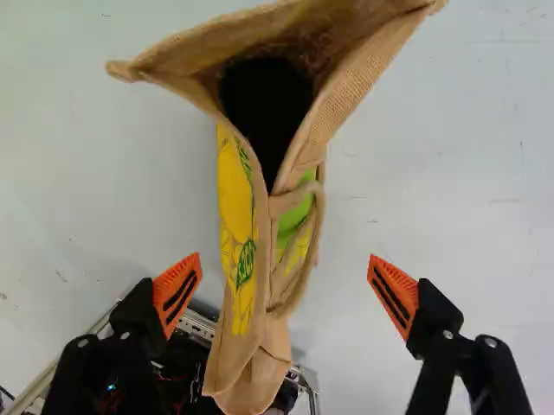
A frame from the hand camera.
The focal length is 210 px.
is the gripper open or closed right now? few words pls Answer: It's open
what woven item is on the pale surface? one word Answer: Bag
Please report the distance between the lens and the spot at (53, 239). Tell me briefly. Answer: Somewhere near 52.0 centimetres.
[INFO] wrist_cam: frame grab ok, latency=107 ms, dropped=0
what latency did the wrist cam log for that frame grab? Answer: The logged latency was 107 ms.
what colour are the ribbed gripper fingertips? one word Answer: Orange
